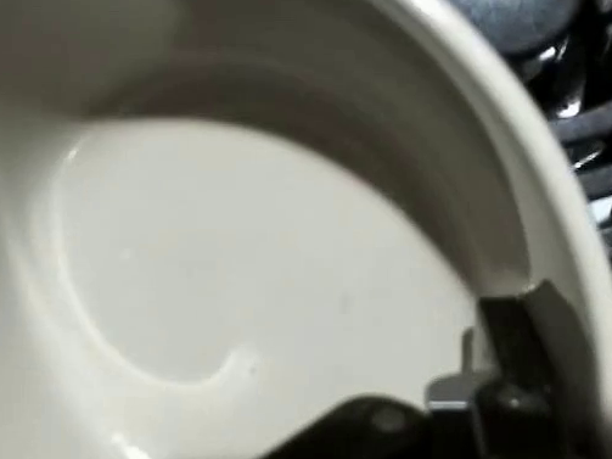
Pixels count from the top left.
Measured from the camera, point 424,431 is 4.6 inches away.
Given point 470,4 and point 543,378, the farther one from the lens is point 470,4.
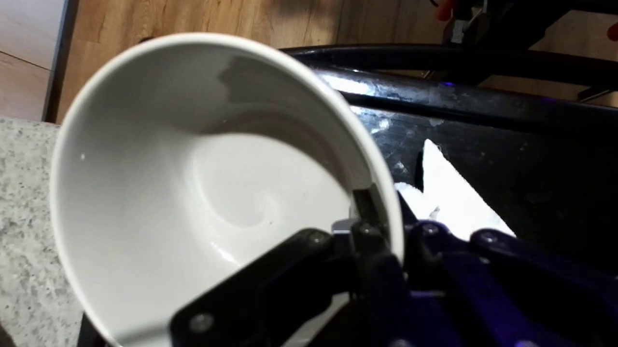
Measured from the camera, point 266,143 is 7.6 inches away.
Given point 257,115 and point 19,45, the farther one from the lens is point 19,45.
